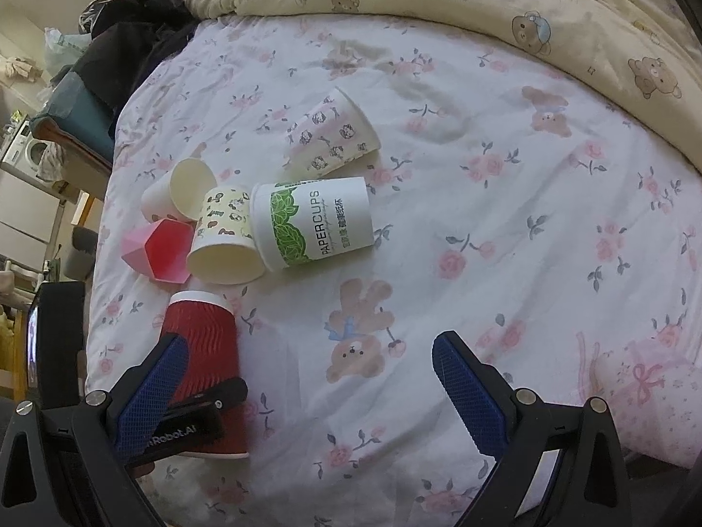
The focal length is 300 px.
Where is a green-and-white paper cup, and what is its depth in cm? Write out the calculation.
Pixel: (304, 221)
Opposite edges: (252, 229), (370, 215)
Size in pixels = √((370 − 252)² + (229 − 215)²) = 119 px
Physical size ≈ 8.1 cm
Distance = focal length × physical size / size in pixels = 300 × 8.1 / 119 = 20.4 cm
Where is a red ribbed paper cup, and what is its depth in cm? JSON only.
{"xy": [202, 317], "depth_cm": 21.5}
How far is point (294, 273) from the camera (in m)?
0.253
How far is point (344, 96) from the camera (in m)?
0.219
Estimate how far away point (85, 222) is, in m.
1.599
